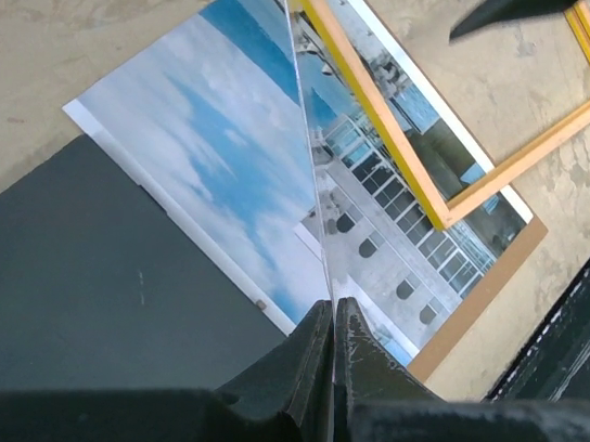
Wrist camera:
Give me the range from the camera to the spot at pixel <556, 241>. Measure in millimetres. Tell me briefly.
Depth: 528 mm.

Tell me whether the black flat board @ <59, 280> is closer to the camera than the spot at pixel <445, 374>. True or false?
True

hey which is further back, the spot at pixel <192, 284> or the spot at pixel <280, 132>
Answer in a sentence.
The spot at pixel <280, 132> sits farther back.

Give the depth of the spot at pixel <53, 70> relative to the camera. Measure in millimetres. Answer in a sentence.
The depth is 433 mm.

